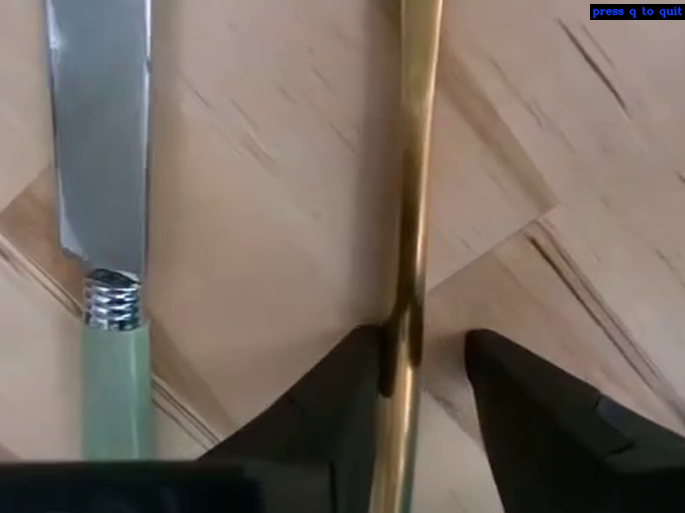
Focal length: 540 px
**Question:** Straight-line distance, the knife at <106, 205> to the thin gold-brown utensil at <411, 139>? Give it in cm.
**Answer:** ~5.0cm

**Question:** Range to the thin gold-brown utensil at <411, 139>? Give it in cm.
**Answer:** ~8.2cm

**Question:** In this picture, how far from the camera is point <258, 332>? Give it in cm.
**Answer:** ~9.6cm

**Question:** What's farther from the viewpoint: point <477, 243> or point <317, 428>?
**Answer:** point <477, 243>

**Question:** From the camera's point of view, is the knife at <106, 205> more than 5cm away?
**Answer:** yes

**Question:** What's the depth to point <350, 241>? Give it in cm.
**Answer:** ~9.0cm

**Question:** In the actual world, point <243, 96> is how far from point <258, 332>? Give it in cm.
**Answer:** ~4.0cm

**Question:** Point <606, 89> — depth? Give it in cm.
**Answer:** ~7.7cm

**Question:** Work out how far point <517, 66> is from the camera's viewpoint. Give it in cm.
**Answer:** ~7.6cm

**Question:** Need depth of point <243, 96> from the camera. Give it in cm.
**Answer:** ~8.1cm

